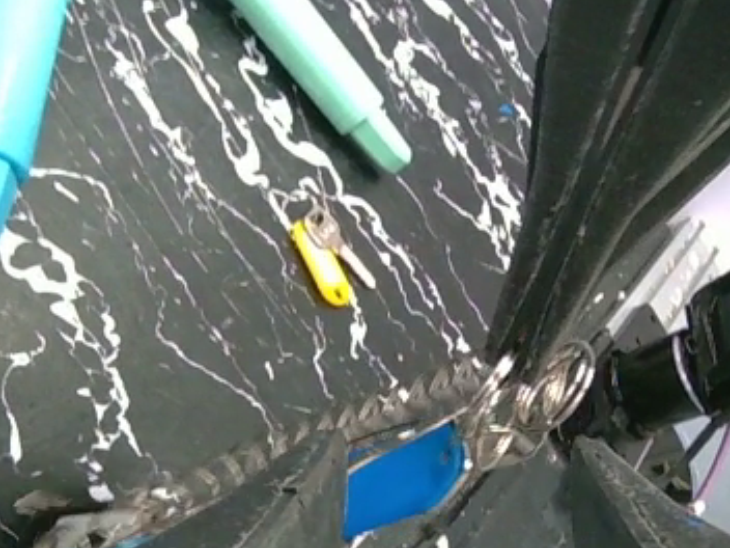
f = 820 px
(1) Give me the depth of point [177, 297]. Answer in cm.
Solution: 37.2 cm
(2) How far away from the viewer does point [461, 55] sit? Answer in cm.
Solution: 61.7 cm
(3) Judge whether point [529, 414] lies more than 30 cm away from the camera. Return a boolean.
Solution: false
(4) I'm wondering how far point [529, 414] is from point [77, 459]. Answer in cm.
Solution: 21.2 cm
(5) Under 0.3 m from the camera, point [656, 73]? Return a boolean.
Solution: true
